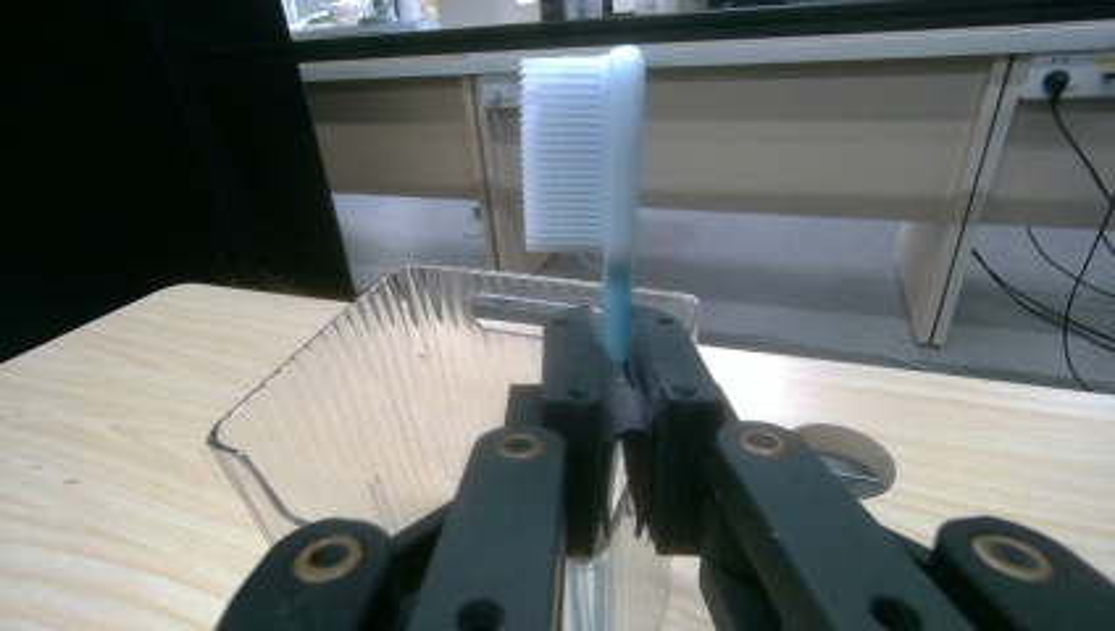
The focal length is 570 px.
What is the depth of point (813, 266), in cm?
183.7
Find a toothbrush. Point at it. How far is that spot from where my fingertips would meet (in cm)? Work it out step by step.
Where the fingertips would meet: at (601, 348), depth ≈ 11.2 cm
Toothbrush: at (579, 90), depth ≈ 9.0 cm
Ahead = object depth - fingertip depth = 9.0 - 11.2 = -2.2 cm
Right of the fingertips ≈ -0.5 cm
Down from the fingertips ≈ -4.2 cm
Total distance = √(ahead² + right² + down²) = √((-2.2)² + (-0.5)² + (-4.2)²) = 4.8 cm
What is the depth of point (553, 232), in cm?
9.6
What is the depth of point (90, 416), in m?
0.338
